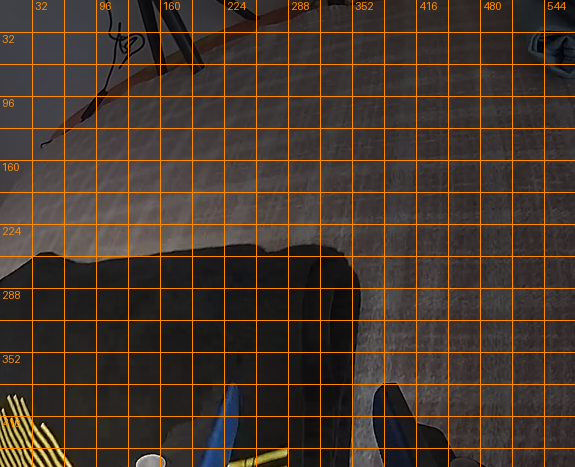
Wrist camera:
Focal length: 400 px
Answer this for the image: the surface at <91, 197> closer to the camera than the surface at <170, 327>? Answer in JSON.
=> {"value": false}
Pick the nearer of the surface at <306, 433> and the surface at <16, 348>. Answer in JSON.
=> {"value": "surface at <306, 433>"}
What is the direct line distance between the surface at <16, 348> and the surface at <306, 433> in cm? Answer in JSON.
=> {"value_cm": 26.8}
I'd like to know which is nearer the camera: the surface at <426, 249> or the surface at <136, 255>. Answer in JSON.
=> {"value": "surface at <426, 249>"}
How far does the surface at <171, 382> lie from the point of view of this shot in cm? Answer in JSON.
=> {"value_cm": 16.5}
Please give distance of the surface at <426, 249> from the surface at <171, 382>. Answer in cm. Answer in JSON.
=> {"value_cm": 13.0}
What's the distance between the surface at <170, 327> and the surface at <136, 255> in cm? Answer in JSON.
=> {"value_cm": 10.7}
